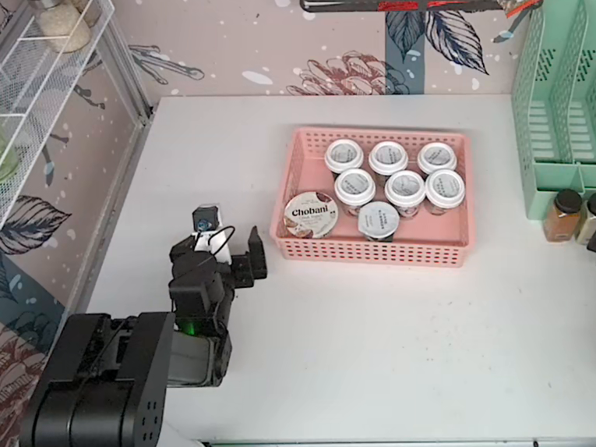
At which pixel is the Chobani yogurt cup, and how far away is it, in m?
(311, 214), 0.994 m
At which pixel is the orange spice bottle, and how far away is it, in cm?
(556, 228), 97.7 cm
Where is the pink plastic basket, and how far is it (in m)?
(353, 195), 0.993 m
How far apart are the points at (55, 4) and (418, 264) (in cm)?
69.2
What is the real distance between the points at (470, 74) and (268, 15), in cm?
44.9
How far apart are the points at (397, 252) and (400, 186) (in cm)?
12.7
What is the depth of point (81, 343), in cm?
49.9
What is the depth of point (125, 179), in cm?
118.7
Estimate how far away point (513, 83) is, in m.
1.238
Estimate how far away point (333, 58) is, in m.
1.206
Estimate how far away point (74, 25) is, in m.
0.843
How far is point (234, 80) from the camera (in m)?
1.242
